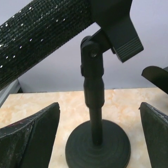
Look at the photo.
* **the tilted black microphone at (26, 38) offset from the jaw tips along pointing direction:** 17 millimeters.
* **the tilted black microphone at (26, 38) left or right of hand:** Left.
